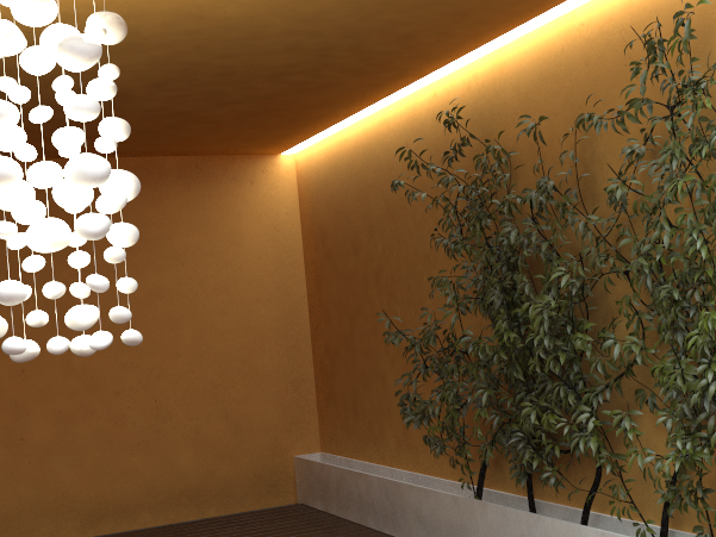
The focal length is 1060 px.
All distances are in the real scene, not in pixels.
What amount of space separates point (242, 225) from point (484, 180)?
316 cm

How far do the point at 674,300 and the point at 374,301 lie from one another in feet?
11.6

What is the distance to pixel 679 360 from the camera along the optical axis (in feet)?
14.9

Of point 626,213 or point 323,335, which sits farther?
point 323,335

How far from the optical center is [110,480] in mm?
8366

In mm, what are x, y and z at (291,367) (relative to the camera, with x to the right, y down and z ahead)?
(-572, 848, 9044)

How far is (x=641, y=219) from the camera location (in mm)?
5044

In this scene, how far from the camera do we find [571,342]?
16.7 feet

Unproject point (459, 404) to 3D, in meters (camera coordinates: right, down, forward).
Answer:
(0.55, 0.74, 5.76)

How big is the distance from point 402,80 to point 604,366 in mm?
2633

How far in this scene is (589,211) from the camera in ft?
17.8

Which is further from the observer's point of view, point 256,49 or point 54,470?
point 54,470

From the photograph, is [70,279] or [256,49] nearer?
[256,49]

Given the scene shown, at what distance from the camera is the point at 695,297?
4741mm

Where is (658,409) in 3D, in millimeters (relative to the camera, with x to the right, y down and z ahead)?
(1372, 643, 4834)

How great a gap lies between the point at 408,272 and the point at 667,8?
3014 millimetres

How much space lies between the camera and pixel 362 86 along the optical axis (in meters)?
6.78

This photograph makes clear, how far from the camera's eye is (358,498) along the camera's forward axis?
777cm

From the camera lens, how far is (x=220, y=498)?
871 centimetres

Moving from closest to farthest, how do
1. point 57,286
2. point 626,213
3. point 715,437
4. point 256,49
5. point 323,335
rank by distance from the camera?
point 57,286, point 715,437, point 626,213, point 256,49, point 323,335

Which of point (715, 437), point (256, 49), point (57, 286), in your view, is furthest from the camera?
point (256, 49)

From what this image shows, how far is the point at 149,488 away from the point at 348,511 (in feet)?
5.55

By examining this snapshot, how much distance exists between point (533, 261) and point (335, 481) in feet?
9.98
